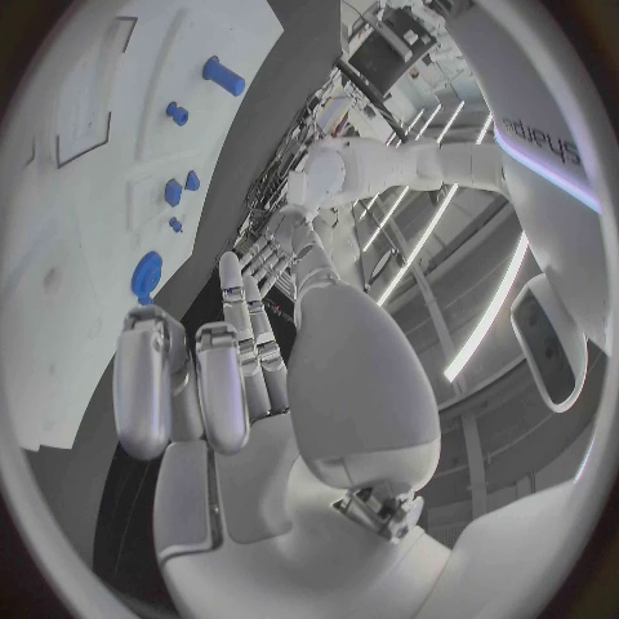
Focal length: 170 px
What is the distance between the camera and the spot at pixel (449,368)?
44.3 in or so.
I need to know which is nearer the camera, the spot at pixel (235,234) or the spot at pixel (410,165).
The spot at pixel (410,165) is in front.
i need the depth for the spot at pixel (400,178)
Estimated at 13.3 in.
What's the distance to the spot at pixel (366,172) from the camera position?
Roughly 12.0 in.
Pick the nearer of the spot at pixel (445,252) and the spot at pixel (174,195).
The spot at pixel (174,195), I think.
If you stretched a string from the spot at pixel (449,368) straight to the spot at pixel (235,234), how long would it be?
approx 68.4 in
